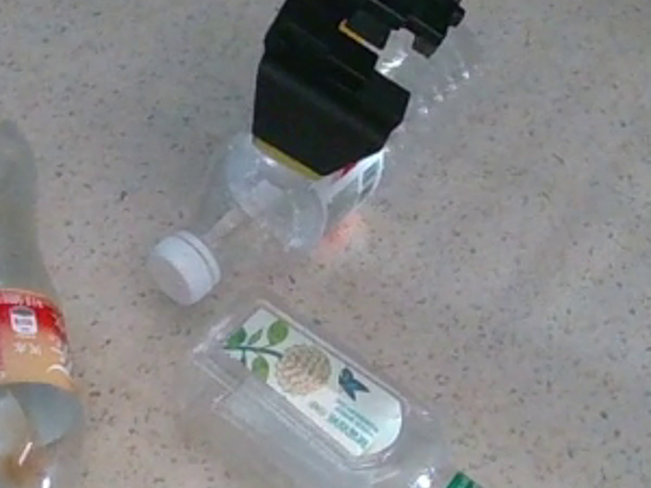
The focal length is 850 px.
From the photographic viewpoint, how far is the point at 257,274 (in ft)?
1.416

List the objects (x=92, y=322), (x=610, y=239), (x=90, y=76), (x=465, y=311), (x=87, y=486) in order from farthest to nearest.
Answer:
(x=90, y=76) → (x=610, y=239) → (x=465, y=311) → (x=92, y=322) → (x=87, y=486)

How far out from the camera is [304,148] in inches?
14.09

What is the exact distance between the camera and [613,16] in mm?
606

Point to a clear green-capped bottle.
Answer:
(352, 443)

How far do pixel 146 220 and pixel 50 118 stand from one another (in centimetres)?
9.5

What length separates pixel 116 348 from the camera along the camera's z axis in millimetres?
396

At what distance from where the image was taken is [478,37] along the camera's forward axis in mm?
572

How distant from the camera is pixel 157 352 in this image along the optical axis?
0.397 metres

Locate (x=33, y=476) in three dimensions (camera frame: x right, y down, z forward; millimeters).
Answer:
(-111, 88, 312)

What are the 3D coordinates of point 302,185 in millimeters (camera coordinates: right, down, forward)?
(-11, -27, 393)

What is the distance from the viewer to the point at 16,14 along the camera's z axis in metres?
0.537

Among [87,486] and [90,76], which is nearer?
[87,486]

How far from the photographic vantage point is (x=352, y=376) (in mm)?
335

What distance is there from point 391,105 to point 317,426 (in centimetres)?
13.0

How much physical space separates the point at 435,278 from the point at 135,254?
15.5 cm

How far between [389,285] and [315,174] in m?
0.094

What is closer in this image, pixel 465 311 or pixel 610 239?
pixel 465 311
